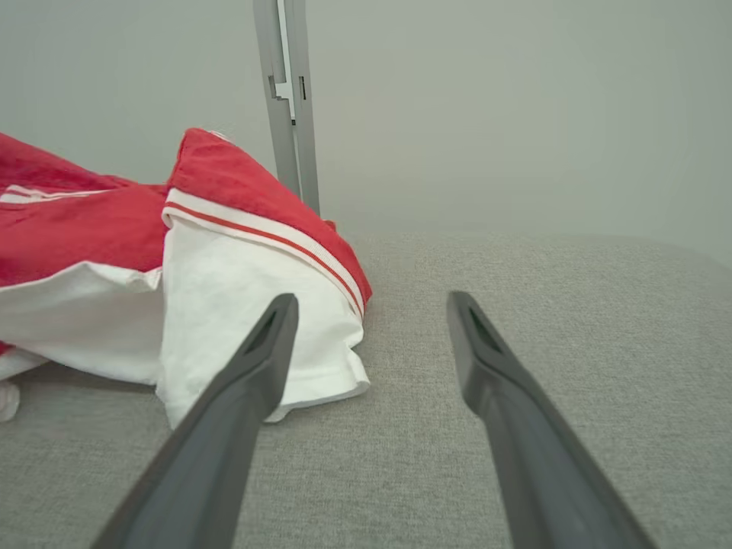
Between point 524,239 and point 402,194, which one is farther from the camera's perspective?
point 402,194

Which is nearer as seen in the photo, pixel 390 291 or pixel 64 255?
pixel 64 255

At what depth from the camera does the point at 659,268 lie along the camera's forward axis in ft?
1.205

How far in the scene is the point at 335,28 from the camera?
57.3cm

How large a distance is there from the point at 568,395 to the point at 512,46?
558 millimetres

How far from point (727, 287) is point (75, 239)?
521 mm

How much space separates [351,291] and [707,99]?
2.376 ft

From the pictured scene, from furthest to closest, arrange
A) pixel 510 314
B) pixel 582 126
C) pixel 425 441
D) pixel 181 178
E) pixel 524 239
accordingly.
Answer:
pixel 582 126 → pixel 524 239 → pixel 510 314 → pixel 181 178 → pixel 425 441

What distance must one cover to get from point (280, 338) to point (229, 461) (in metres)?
0.032

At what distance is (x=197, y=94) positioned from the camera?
2.097ft

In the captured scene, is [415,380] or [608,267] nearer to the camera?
[415,380]

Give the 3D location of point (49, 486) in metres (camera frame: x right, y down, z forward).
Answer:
(-0.158, 0.106, 0.178)

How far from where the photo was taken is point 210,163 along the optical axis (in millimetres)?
233

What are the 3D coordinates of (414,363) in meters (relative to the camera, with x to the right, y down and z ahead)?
(0.032, 0.058, 0.246)

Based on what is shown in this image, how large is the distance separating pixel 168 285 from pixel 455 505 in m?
0.187

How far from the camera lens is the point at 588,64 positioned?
58.0 cm

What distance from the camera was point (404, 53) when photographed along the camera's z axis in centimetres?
58.6

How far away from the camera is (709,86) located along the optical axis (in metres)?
0.586

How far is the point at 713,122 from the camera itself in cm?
61.3

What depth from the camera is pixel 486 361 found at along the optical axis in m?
0.082

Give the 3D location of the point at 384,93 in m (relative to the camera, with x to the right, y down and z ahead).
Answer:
(0.032, -0.299, 0.619)

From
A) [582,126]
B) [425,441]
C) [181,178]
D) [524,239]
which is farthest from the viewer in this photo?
[582,126]

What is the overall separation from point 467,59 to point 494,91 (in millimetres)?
69
